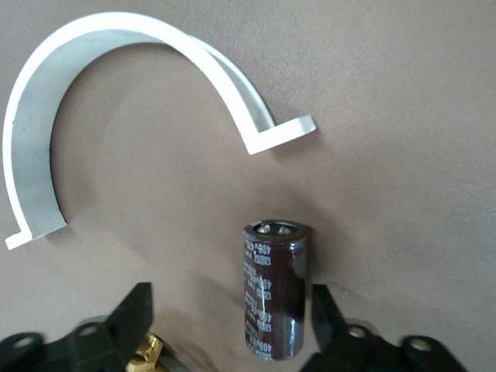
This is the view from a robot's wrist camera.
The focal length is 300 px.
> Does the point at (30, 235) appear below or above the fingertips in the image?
Above.
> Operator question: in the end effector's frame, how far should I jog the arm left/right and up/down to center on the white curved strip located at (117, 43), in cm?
Left: 6.0 cm; up: 14.0 cm.
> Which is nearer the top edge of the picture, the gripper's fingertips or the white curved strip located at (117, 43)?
The white curved strip located at (117, 43).
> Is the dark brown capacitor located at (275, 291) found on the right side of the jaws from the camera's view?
Yes.
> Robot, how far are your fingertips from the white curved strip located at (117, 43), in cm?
Approx. 15.2 cm.
